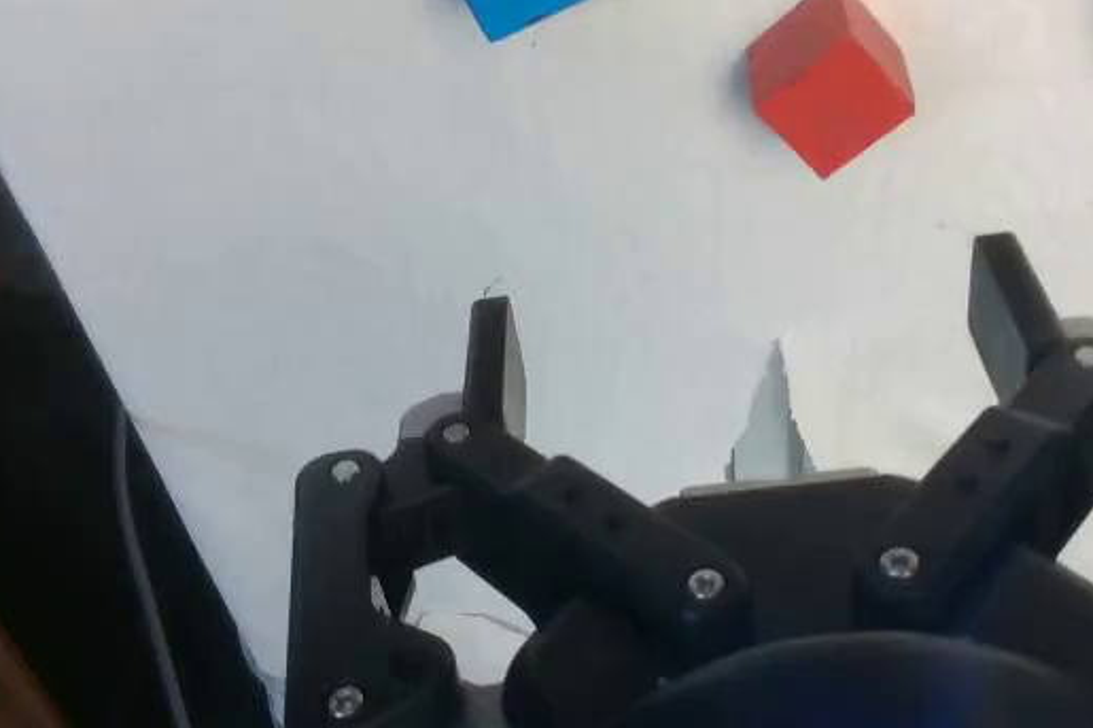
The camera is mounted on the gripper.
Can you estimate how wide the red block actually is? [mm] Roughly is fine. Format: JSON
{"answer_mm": 63}
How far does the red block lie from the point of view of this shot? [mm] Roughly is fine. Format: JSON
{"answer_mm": 521}
